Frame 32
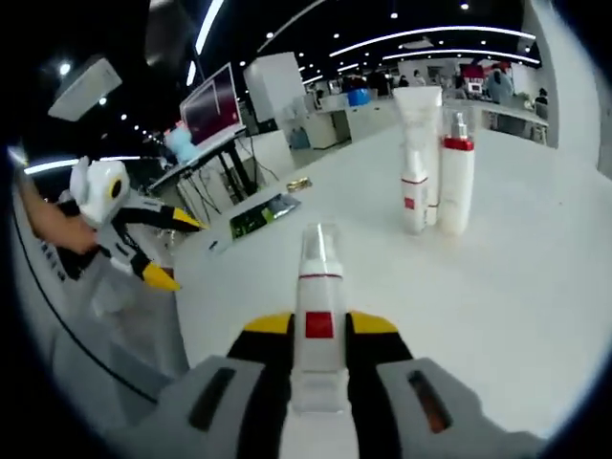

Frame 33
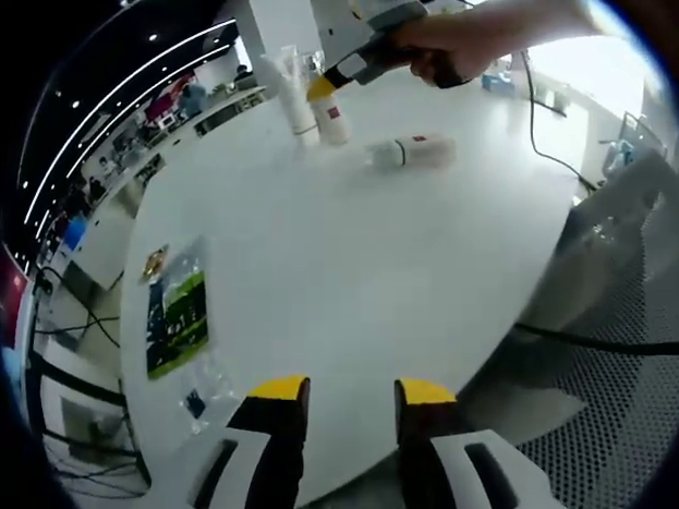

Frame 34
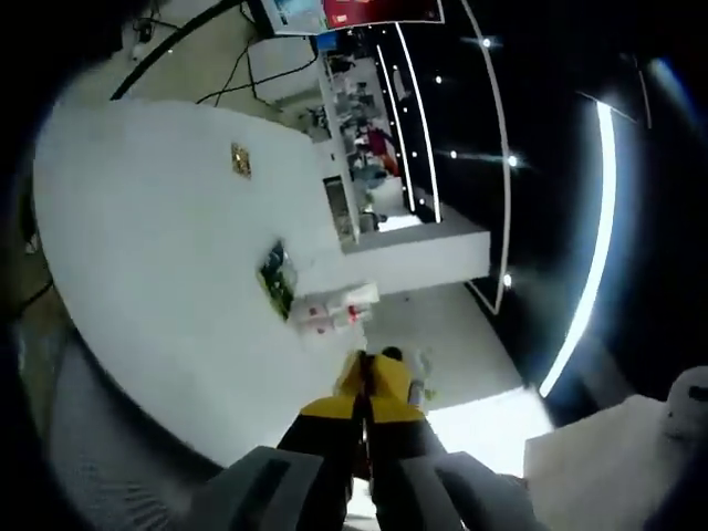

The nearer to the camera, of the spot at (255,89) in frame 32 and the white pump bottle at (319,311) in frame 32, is the white pump bottle at (319,311) in frame 32.
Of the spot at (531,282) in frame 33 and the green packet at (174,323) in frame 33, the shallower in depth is the spot at (531,282) in frame 33.
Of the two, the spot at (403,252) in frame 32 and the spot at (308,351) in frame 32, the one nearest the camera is the spot at (308,351) in frame 32.
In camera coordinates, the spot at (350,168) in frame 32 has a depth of 51.1 centimetres.
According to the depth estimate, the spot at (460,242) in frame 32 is 21.6 centimetres from the camera.
